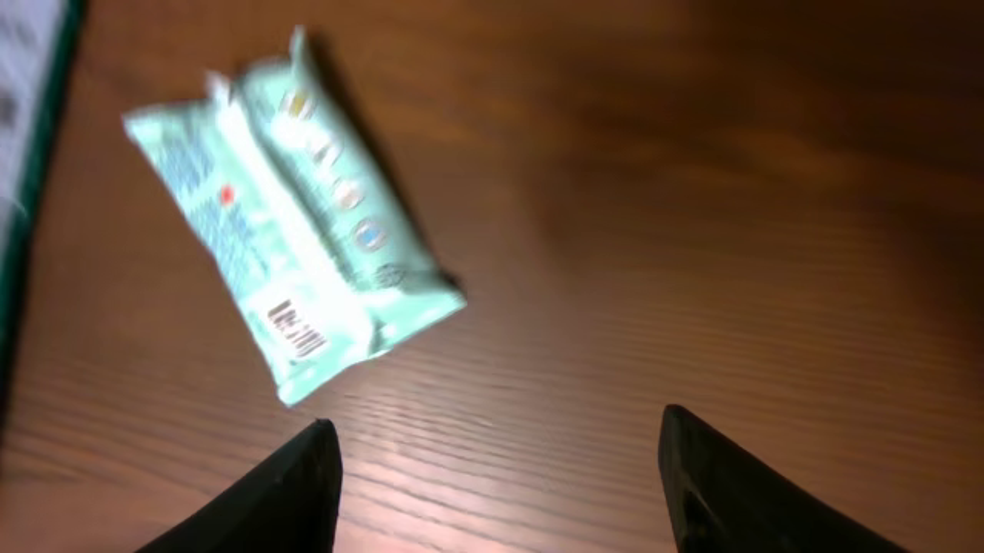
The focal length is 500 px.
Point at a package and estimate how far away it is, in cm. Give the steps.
Position in the image: (335, 298)
Endpoints: (214, 76), (375, 355)
Size in pixels = √((375 - 214)² + (355 - 76)²) = 322 px
Real size ≈ 12.9 cm
Depth = focal length × real size / size in pixels = 500 × 12.9 / 322 = 20.0 cm
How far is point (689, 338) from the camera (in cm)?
20.5
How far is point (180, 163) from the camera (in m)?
0.20
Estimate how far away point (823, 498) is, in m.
0.20
